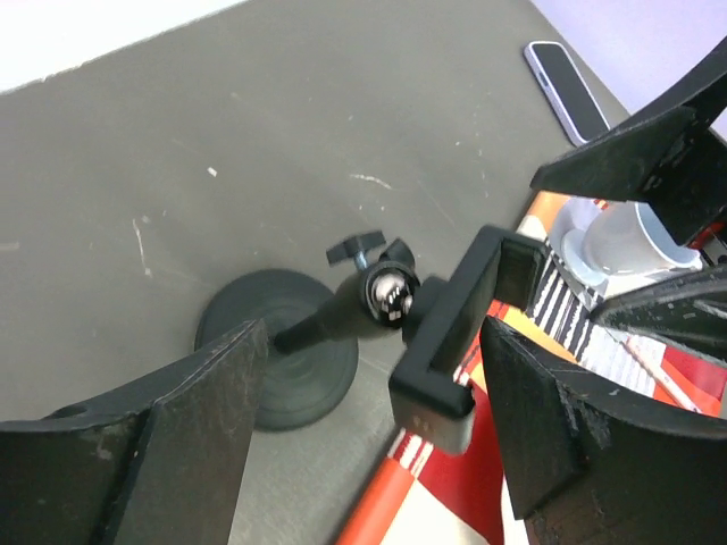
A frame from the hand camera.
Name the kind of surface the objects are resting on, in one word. Table
For the log: distance between the point at (576, 257) and point (549, 145)? 0.148 m
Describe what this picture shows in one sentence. Black gripper fingers surround a black stand with a round base and a clamp-like holder on a scuffed grey surface, with a white cup, a colourful striped item and a phone nearby.
Hey, which is nearer the camera, point (210, 291) or the point at (576, 257)? point (210, 291)
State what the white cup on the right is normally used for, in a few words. Holding drinks
